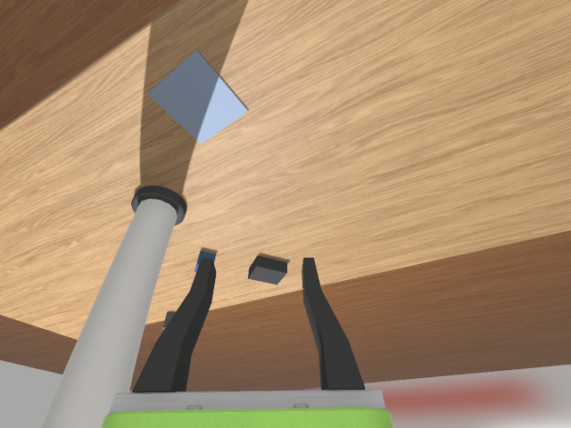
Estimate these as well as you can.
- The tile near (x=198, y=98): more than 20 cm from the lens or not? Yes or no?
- yes
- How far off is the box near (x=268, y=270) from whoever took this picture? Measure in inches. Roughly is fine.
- That's 25 in.
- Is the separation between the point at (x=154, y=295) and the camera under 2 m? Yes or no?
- yes
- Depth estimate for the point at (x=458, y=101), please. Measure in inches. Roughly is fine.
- About 15 in.
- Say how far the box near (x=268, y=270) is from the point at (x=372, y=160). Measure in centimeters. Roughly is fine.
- I get 33 cm.
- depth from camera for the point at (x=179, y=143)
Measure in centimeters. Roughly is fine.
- The point at (x=179, y=143) sits about 42 cm away.
